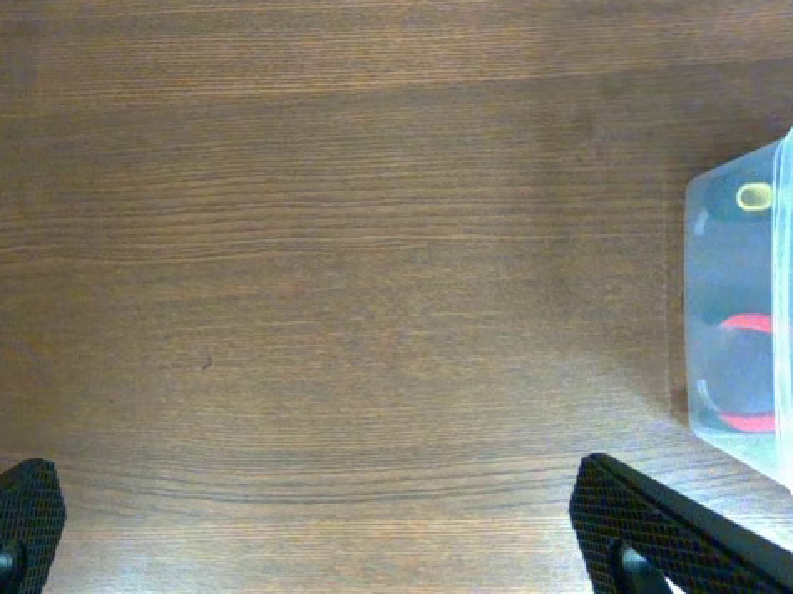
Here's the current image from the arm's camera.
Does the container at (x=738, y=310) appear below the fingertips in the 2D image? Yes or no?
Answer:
No
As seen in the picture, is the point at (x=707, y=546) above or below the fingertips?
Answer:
Below
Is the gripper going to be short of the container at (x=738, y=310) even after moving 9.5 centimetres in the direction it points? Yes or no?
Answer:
Yes
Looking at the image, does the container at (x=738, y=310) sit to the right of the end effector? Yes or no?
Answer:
Yes
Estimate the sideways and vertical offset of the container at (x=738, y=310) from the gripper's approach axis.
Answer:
Right: 22.6 centimetres; down: 6.4 centimetres
